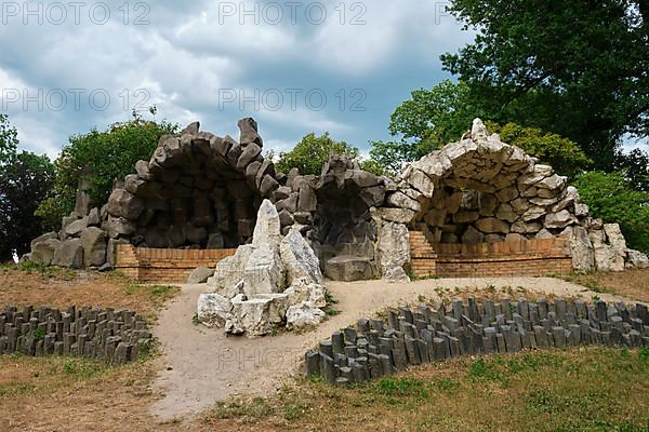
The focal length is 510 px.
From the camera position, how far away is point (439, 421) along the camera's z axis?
4.62m

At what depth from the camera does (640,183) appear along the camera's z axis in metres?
17.2

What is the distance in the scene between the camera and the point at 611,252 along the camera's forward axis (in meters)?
12.8

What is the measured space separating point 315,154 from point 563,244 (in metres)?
16.6

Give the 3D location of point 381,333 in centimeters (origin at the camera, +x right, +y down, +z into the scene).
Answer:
(77, 158, 695)

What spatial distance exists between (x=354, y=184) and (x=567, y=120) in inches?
385

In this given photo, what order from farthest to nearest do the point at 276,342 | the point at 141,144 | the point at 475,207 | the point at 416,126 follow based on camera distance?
the point at 416,126 → the point at 141,144 → the point at 475,207 → the point at 276,342

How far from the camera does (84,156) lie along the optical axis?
16.5 metres

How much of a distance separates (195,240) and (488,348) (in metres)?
10.9

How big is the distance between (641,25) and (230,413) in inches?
706

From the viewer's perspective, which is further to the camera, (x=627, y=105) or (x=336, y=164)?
(x=627, y=105)

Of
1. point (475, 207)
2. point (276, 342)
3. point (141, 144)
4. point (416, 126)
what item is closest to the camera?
point (276, 342)

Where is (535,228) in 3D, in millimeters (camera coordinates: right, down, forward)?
(5693, 335, 13852)

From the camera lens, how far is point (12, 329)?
8578 millimetres

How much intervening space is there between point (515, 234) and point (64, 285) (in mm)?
11620

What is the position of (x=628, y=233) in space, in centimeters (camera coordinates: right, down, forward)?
(905, 53, 1529)

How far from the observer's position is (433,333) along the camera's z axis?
6.91m

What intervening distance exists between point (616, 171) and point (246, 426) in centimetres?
1577

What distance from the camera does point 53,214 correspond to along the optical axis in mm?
20156

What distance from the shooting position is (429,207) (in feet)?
45.9

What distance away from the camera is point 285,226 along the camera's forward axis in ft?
39.8

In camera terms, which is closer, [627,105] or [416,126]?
[627,105]

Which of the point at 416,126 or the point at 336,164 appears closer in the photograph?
the point at 336,164
